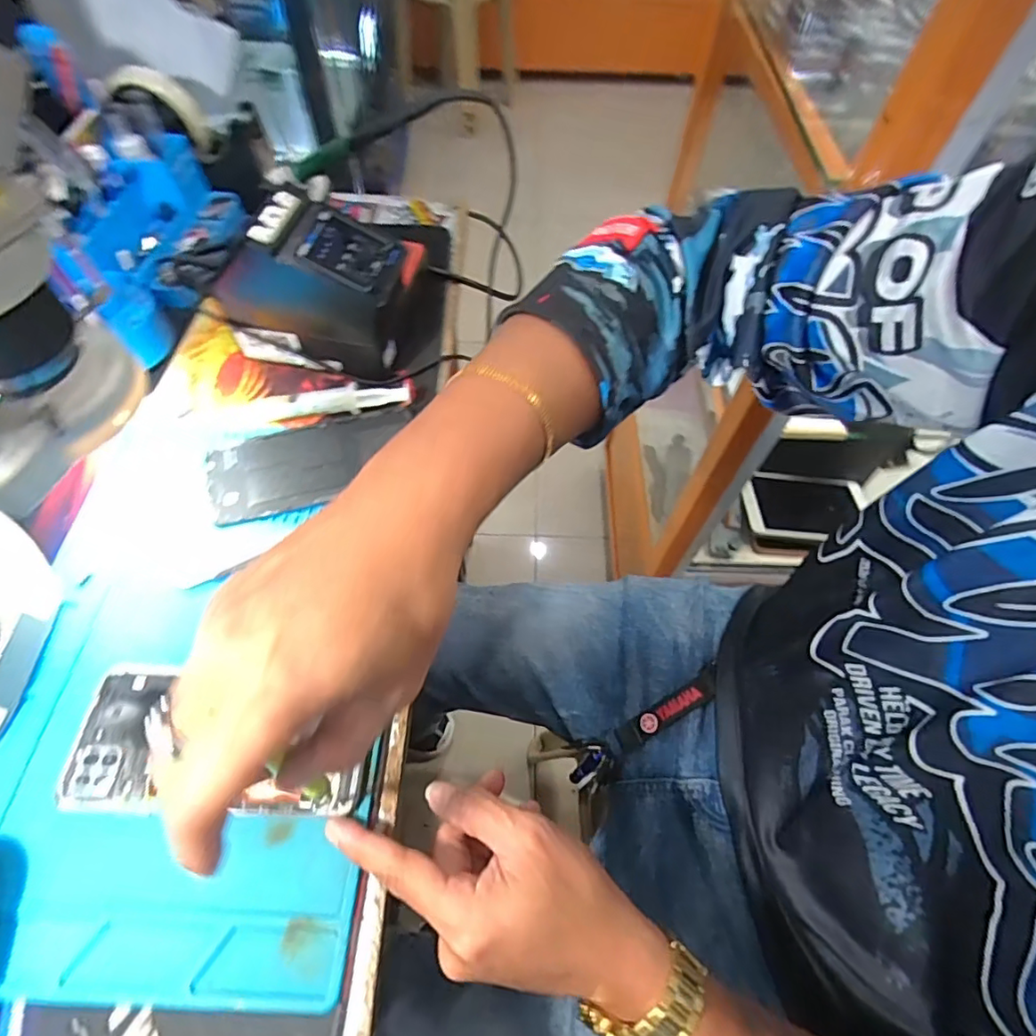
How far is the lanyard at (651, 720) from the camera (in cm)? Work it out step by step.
Edge pixels: (571, 783), (716, 669)
True span ~ 16.2 cm
Apparent span = sqrt((716 - 571)**2 + (783 - 669)**2) = 184 px
Focal length ~ 550 px
Distance = focal length * true span / apparent span = 550 * 16.2 / 184 = 48.4 cm
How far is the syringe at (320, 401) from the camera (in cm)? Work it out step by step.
Edge pixels: (208, 419), (413, 387)
True span ~ 16.3 cm
Apparent span = sqrt((413 - 208)**2 + (419 - 387)**2) = 207 px
Distance = focal length * true span / apparent span = 550 * 16.3 / 207 = 43.3 cm
